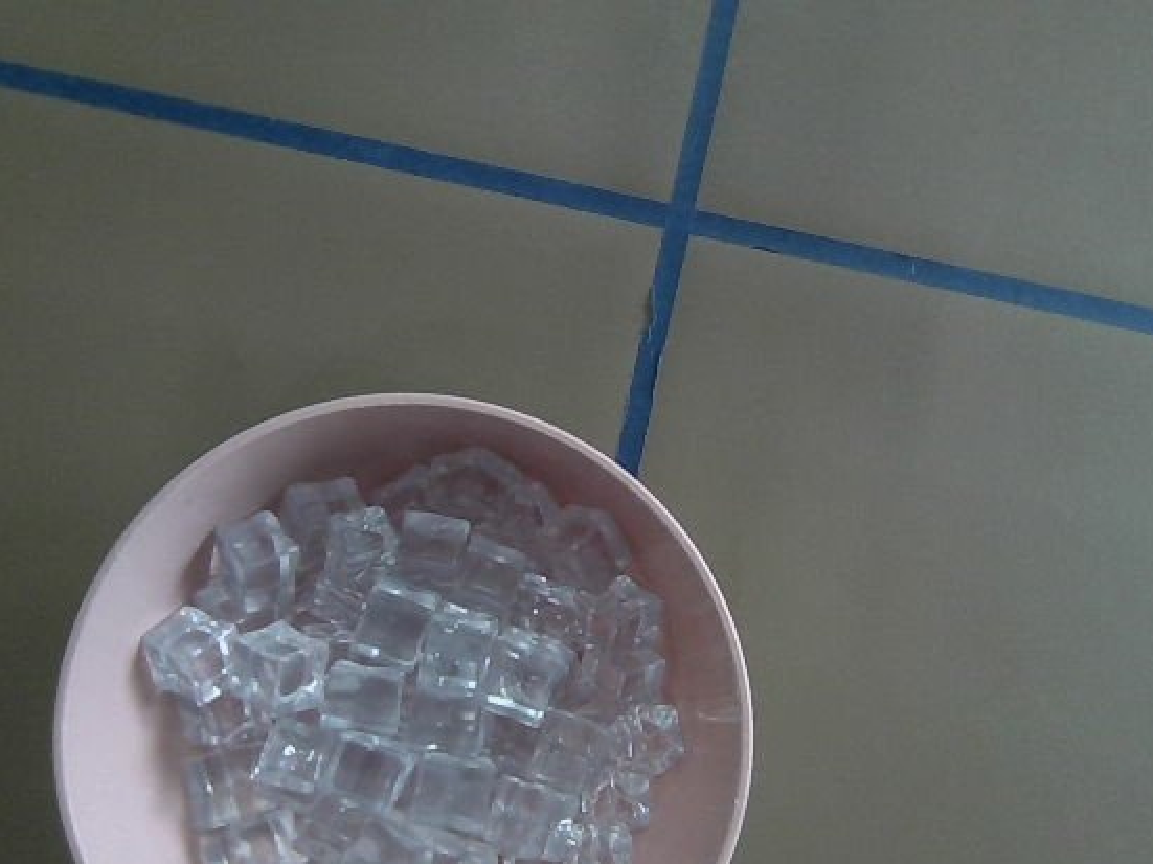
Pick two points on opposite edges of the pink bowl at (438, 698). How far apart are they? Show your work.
Actual span ≈ 20.2 cm
Endpoints: (57, 698), (750, 698)
Span in the image = 750 − 57 = 693 px
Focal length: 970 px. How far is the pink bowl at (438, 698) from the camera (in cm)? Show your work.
Distance from the camera = focal length × actual span ÷ span in the image = 970 × 20.2 ÷ 693 = 28.3 cm
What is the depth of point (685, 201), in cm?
38.4
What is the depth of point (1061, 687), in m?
0.39
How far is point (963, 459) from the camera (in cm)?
38.6
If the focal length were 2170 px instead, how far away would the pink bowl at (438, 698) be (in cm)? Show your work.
Distance from the camera = focal length × actual span ÷ span in the image = 2170 × 20.2 ÷ 693 = 63.3 cm
